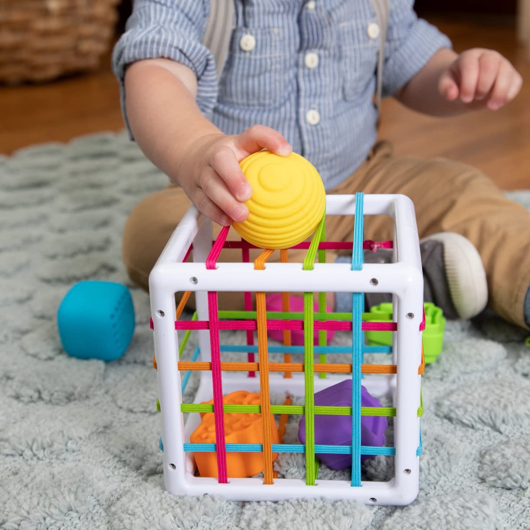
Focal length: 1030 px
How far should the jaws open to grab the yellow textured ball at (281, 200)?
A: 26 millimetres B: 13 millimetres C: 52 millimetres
C
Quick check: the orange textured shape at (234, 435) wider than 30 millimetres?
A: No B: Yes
B
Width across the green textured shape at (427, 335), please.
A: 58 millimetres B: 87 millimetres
A
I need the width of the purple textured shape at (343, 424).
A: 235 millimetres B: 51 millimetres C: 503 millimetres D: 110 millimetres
B
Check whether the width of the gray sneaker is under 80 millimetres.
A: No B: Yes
B
